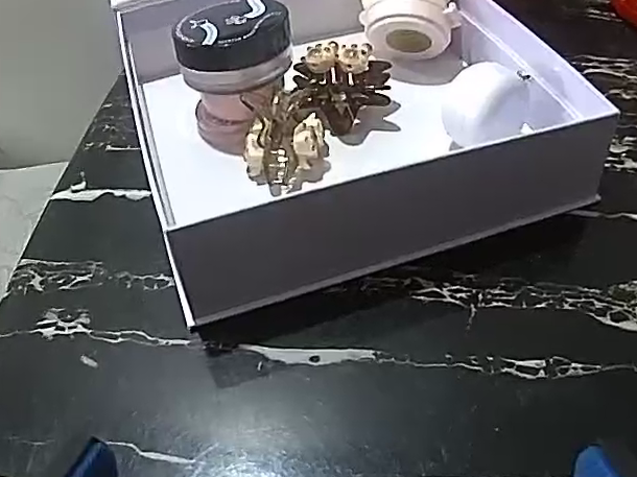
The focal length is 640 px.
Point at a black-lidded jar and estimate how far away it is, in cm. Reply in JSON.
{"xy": [232, 50], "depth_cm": 32.5}
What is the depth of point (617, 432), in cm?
24.6
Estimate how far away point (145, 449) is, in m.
0.25
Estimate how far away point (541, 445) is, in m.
0.24
